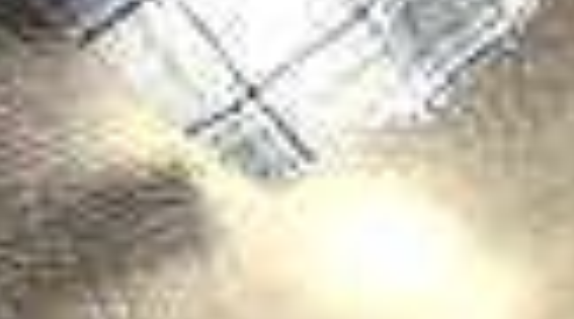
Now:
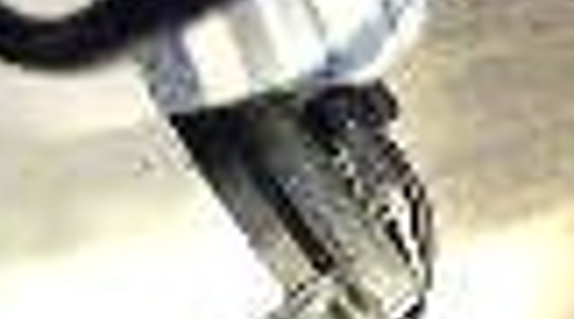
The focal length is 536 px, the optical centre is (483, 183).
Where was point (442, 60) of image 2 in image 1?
out of view
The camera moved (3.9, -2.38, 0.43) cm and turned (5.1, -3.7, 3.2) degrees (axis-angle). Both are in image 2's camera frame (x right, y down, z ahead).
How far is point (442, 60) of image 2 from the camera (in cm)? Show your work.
Same point in image 1: out of view, so can't triangulate
Estimated depth ~ 18.1 cm
